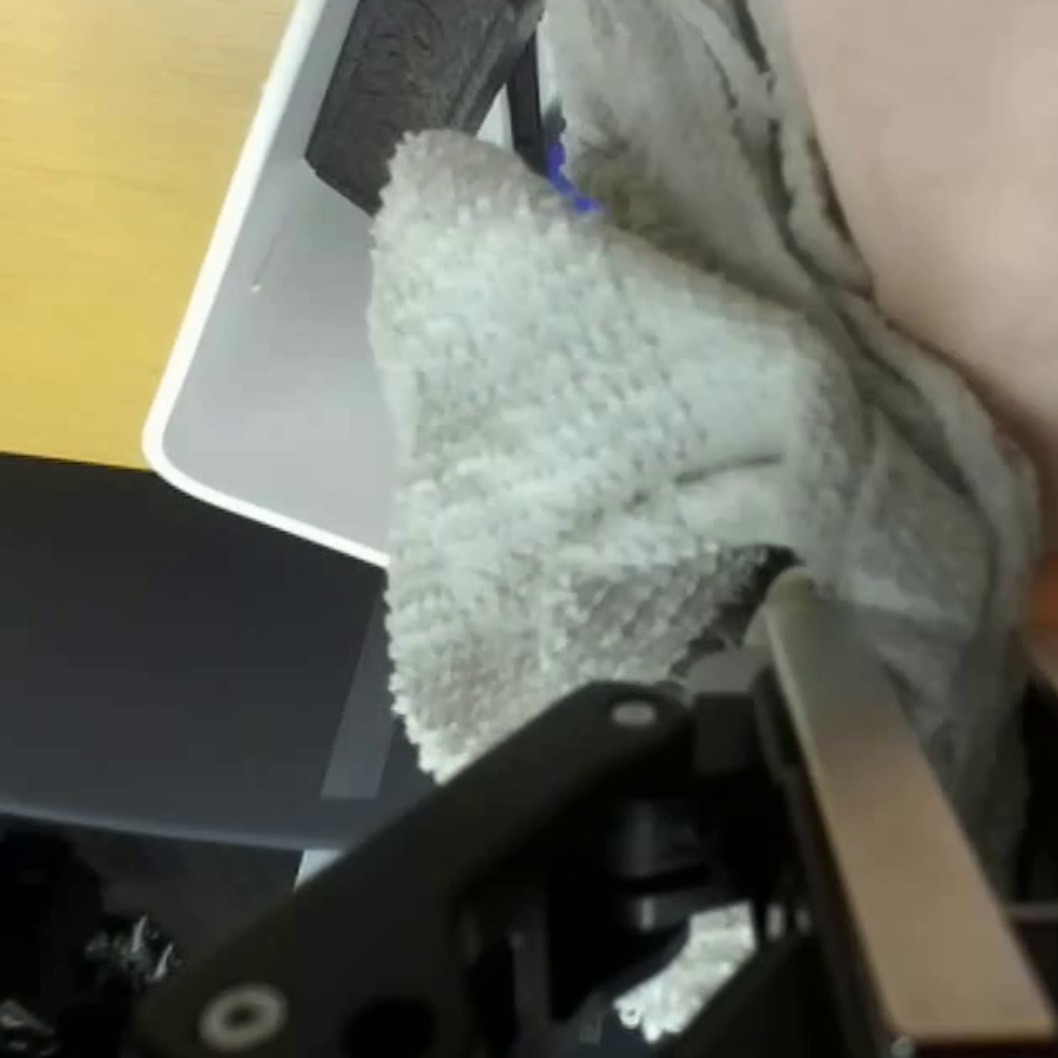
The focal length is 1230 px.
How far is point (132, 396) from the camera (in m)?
0.662
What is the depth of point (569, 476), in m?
0.145
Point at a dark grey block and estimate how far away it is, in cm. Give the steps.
Pixel: (419, 41)
Opposite edges: (354, 15), (500, 88)
Apparent span = √((500 - 354)² + (88 - 15)²) = 163 px
Physical span ≈ 5.3 cm
Depth = focal length · physical span / apparent span = 1230 · 5.3 / 163 = 40.0 cm
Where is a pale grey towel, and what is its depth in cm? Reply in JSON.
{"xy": [596, 402], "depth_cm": 14.3}
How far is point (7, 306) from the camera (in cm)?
61.8
